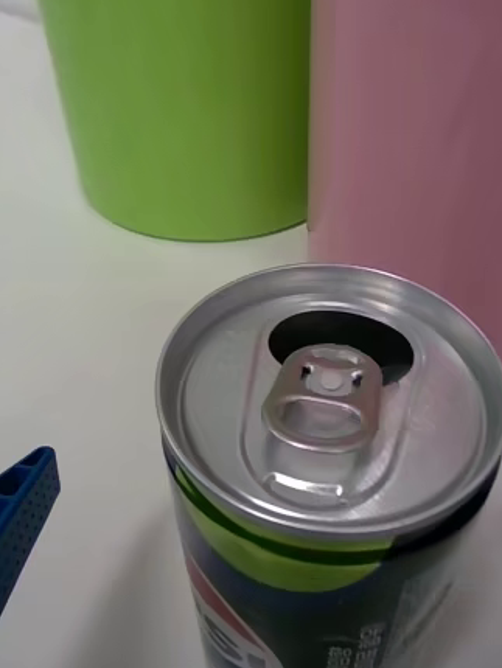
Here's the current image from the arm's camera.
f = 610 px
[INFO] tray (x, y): No tray in view.
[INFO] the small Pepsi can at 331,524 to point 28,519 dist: 7.9 centimetres.
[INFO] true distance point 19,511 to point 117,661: 6.1 centimetres.
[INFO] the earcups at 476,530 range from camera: Not in the image.
